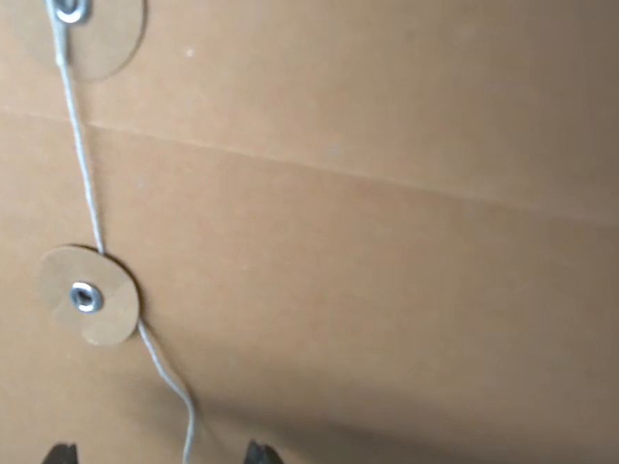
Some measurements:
Question: How far off is the file bag seen at x=444, y=210 from whoever took this picture in m? Answer in JSON.
Answer: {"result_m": 0.075}

Question: What's the distance to pixel x=127, y=252 from the camera position in m? Answer in JSON.
Answer: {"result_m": 0.083}

Question: Tell me if pixel x=54, y=367 is nearer to the camera than 0.06 meters. Answer in JSON.
Answer: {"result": false}

Question: What's the as-the-crow-flies distance from the file bag seen at x=444, y=210 to pixel x=278, y=348 in m? Answer in JSON.
Answer: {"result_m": 0.038}

Question: What is the depth value of pixel x=413, y=247 in m? Answer in JSON.
Answer: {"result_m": 0.079}

Question: How far from the camera would you say pixel x=278, y=348 is in m? Answer in JSON.
Answer: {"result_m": 0.092}

Question: If I'm looking through this camera, how far away is pixel x=171, y=314 in m? Answer in JSON.
Answer: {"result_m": 0.090}

Question: distance from camera to pixel x=521, y=393 in m? Answer in JSON.
Answer: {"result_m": 0.089}

